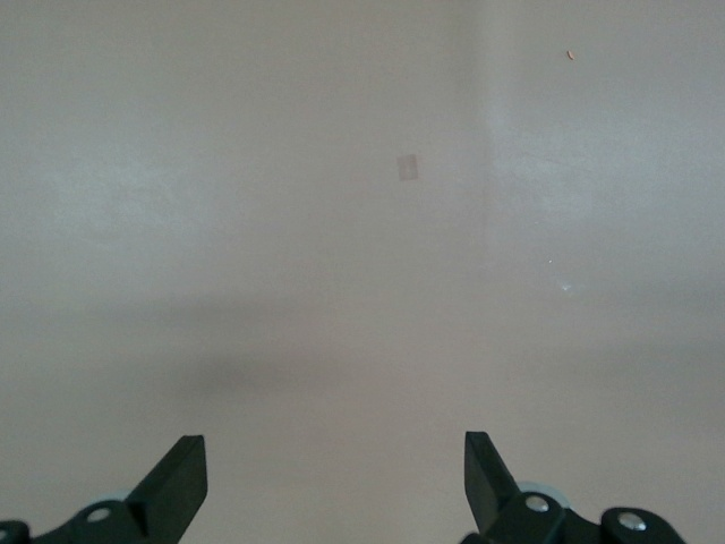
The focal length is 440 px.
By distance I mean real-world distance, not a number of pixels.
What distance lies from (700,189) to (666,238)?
0.228 feet

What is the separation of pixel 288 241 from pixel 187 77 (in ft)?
0.76

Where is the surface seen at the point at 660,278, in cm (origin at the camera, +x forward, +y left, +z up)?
(54.2, -36.7, -0.2)

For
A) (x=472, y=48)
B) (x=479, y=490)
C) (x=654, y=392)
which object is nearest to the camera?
(x=479, y=490)

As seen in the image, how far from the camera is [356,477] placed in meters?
0.58

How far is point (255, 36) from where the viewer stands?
52.0 centimetres

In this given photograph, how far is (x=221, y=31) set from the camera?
520mm

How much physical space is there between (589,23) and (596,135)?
0.13 m

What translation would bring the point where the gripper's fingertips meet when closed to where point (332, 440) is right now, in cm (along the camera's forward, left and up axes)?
(40.8, 3.4, -15.1)

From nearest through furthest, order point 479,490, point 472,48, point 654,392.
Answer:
1. point 479,490
2. point 472,48
3. point 654,392

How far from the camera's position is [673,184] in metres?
0.53

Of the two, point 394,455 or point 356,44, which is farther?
point 394,455

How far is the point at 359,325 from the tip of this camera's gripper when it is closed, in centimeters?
39.2

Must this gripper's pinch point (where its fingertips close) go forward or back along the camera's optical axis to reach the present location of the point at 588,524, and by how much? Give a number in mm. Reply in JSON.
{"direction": "back", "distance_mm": 60}

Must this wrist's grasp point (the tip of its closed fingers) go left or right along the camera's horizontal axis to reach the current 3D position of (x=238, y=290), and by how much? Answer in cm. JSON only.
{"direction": "left", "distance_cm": 15.1}

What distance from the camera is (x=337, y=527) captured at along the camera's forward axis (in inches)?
23.04

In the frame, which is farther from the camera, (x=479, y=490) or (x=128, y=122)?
(x=128, y=122)

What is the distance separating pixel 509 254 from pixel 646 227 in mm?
171

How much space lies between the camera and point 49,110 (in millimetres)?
534

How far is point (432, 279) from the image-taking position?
21.56 inches

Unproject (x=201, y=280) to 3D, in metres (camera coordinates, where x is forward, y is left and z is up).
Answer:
(0.553, 0.208, -0.005)

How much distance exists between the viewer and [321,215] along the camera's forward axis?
542mm

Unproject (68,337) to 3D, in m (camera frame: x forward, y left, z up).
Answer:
(0.564, 0.385, -0.078)

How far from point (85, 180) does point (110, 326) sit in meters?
0.19

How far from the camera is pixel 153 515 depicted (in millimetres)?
116

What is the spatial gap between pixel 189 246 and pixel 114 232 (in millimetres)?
96

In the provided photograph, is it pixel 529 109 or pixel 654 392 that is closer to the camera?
pixel 529 109
